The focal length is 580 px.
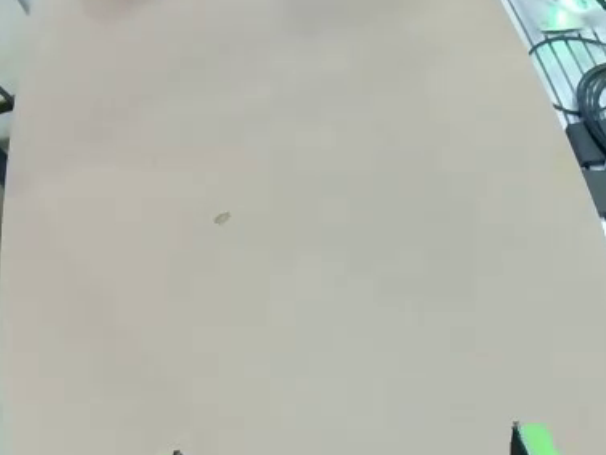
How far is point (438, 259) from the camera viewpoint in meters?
0.510

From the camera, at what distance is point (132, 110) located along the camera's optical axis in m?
0.617

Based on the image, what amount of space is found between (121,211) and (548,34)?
0.667 meters

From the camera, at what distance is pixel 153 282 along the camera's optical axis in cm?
52.7

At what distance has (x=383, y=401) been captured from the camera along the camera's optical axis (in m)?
0.462

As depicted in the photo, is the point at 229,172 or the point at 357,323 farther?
the point at 229,172

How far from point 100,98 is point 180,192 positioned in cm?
17.1

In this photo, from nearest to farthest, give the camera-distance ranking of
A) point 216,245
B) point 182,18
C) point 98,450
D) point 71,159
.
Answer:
1. point 98,450
2. point 216,245
3. point 71,159
4. point 182,18

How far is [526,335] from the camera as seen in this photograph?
474 millimetres

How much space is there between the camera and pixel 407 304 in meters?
0.496

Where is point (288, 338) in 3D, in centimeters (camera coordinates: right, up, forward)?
(-1.2, -9.5, 49.2)

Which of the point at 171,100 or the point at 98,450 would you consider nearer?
the point at 98,450

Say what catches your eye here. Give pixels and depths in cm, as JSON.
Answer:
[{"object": "table", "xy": [312, 293], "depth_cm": 50.8}]

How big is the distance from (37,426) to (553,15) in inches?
34.63

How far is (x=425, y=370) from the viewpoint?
47.0 cm

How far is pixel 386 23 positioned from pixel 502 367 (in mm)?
399

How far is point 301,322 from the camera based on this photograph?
1.634ft

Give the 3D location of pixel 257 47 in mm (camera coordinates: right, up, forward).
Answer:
(-50, 205, 638)
